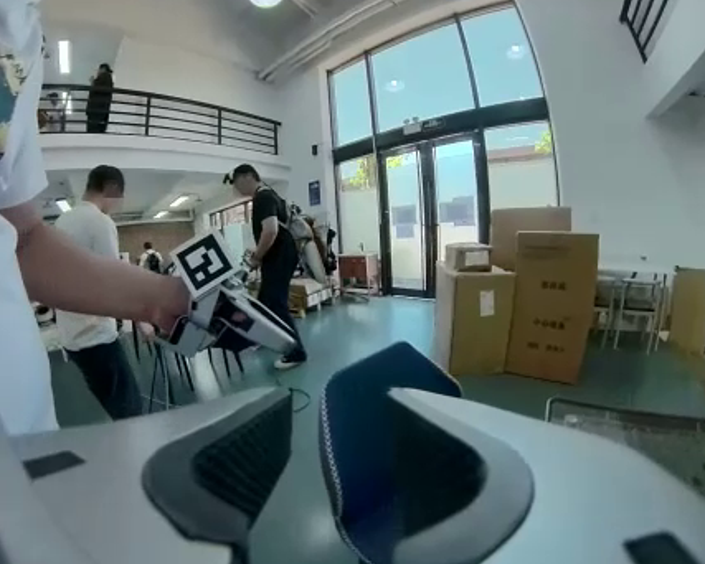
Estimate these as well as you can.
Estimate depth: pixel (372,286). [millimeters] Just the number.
4227

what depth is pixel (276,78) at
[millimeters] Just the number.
4323

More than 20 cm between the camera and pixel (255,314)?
yep

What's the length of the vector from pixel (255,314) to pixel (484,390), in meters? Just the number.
1.85

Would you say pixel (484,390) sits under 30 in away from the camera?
nope

